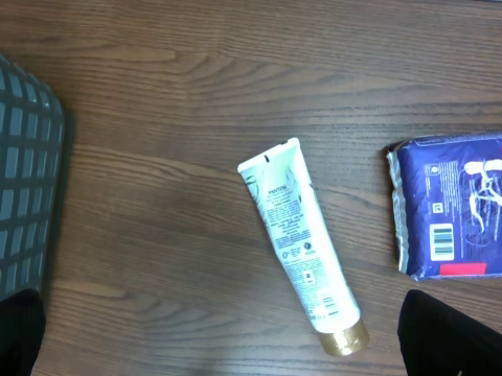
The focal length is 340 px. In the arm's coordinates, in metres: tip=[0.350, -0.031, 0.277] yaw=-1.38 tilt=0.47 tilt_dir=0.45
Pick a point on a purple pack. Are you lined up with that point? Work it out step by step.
Purple pack: at (471, 179)
Where the gripper would land: (246, 218)
Error right in the picture ≈ 0.195 m
Error up in the picture ≈ 0.045 m
Picture right, in the arm's axes = (cos(yaw), sin(yaw)) = (cos(-1.38), sin(-1.38)) = (0.190, -0.982)
Picture up, in the arm's axes = (-sin(yaw), cos(yaw)) = (0.982, 0.190)
Move = error right × picture right + error up × picture up = 0.195 × (0.190, -0.982) + 0.045 × (0.982, 0.190) = (0.081, -0.183) m
New position = tip + move = (0.350, -0.031) + (0.081, -0.183) = (0.431, -0.214) m
Distance to move = √(0.081² + (-0.183)²) = 0.200 m
Lined up (within 0.02 m)? 0.200 ≥ 0.02, so no
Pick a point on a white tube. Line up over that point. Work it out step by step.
White tube: at (275, 175)
Where the gripper would land: (246, 218)
Error right in the picture ≈ 0.029 m
Error up in the picture ≈ 0.047 m
Picture right, in the arm's axes = (cos(yaw), sin(yaw)) = (cos(-1.38), sin(-1.38)) = (0.190, -0.982)
Picture up, in the arm's axes = (-sin(yaw), cos(yaw)) = (0.982, 0.190)
Move = error right × picture right + error up × picture up = 0.029 × (0.190, -0.982) + 0.047 × (0.982, 0.190) = (0.052, -0.020) m
New position = tip + move = (0.350, -0.031) + (0.052, -0.020) = (0.402, -0.051) m
Distance to move = √(0.052² + (-0.020)²) = 0.056 m
Lined up to begin with (within 0.02 m)? 0.056 ≥ 0.02, so no
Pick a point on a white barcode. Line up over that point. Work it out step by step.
White barcode: at (440, 229)
Where the gripper would land: (246, 218)
Error right in the picture ≈ 0.173 m
Error up in the picture ≈ 0.000 m
Picture right, in the arm's axes = (cos(yaw), sin(yaw)) = (cos(-1.38), sin(-1.38)) = (0.190, -0.982)
Picture up, in the arm's axes = (-sin(yaw), cos(yaw)) = (0.982, 0.190)
Move = error right × picture right + error up × picture up = 0.173 × (0.190, -0.982) + 0.000 × (0.982, 0.190) = (0.033, -0.170) m
New position = tip + move = (0.350, -0.031) + (0.033, -0.170) = (0.383, -0.201) m
Distance to move = √(0.033² + (-0.170)²) = 0.173 m
Lined up to begin with (within 0.02 m)? 0.173 ≥ 0.02, so no
